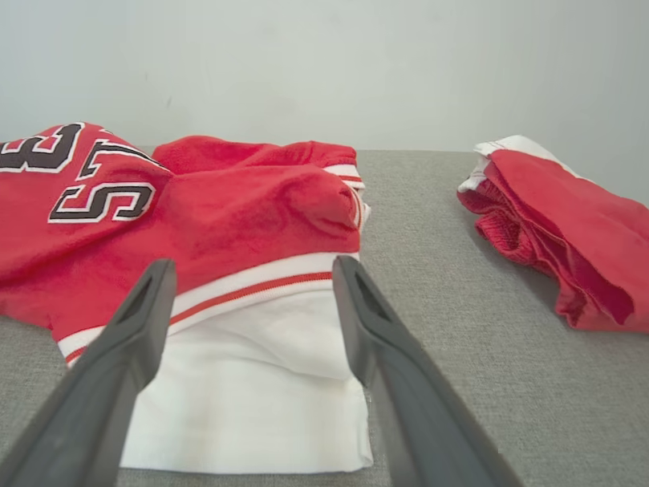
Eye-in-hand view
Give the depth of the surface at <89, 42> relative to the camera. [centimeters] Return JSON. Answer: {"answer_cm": 50.5}
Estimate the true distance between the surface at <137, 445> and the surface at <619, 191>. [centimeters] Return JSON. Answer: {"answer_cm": 84.1}
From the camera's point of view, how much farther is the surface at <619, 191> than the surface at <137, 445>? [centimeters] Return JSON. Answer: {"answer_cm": 58.0}
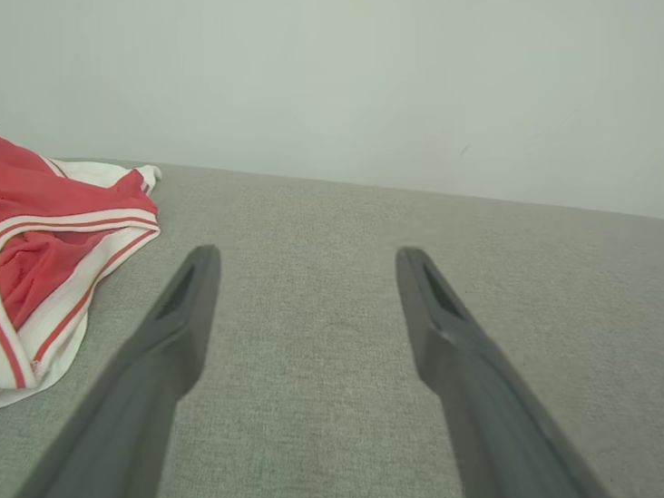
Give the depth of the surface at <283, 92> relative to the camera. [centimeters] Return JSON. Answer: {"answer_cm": 59.6}
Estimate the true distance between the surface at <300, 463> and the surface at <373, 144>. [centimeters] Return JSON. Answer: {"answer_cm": 51.4}
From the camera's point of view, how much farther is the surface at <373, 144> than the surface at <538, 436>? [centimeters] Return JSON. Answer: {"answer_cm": 57.6}
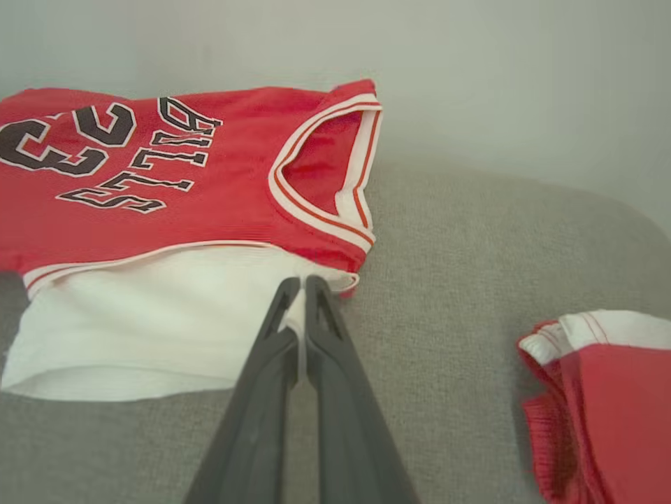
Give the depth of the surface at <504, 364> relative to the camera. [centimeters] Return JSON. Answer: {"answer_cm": 21.4}
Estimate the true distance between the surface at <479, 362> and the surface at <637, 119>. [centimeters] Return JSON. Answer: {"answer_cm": 40.1}
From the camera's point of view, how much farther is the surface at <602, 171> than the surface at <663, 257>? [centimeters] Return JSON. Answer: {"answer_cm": 15.2}
